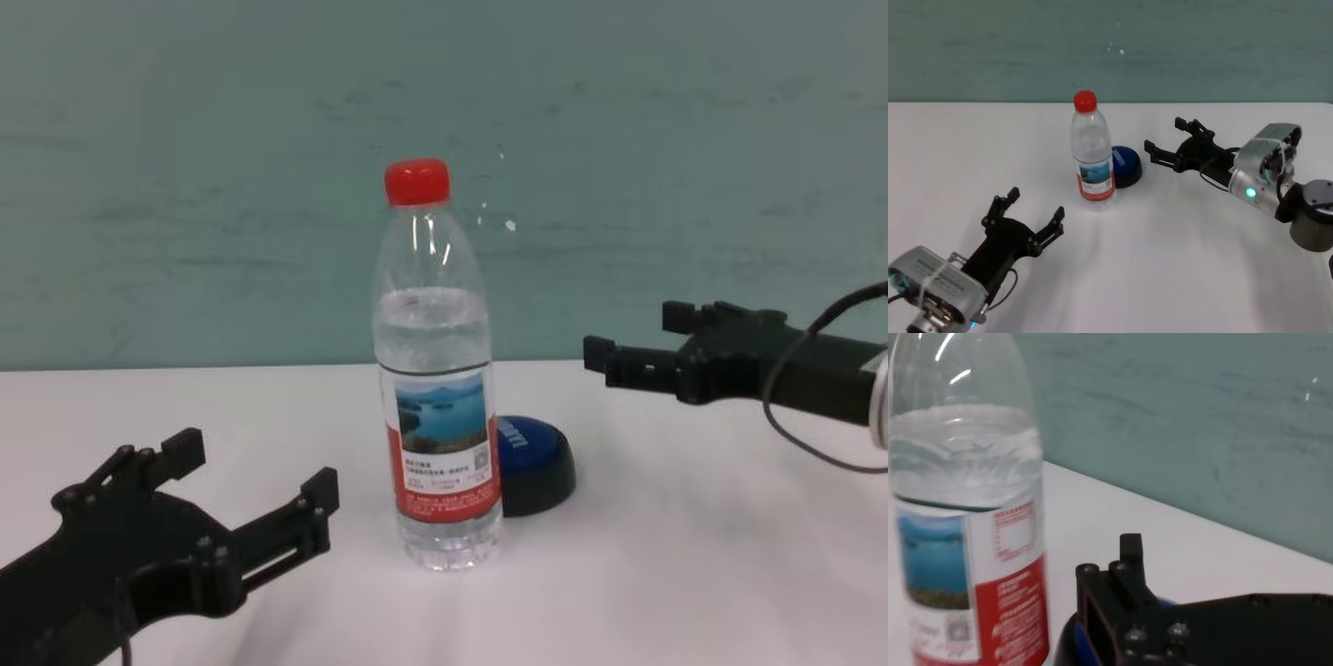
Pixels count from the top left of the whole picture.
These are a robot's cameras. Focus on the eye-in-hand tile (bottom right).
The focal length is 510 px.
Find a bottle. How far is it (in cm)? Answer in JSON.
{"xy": [966, 480], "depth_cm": 19.9}
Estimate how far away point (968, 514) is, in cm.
20.0
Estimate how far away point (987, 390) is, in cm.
20.3
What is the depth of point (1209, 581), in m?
0.390
